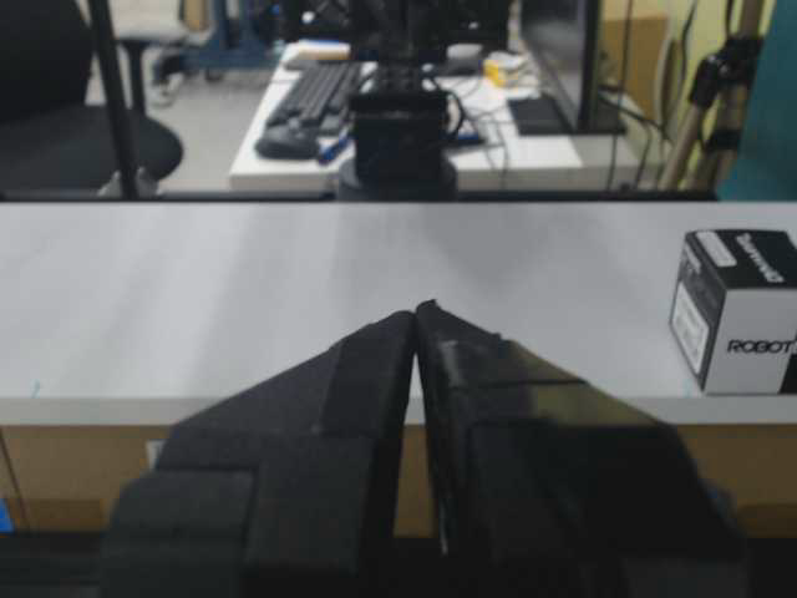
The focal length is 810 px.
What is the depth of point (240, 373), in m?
0.39
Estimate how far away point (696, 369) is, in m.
0.38
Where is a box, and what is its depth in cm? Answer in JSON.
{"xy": [737, 310], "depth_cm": 34.6}
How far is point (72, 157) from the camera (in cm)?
133.6
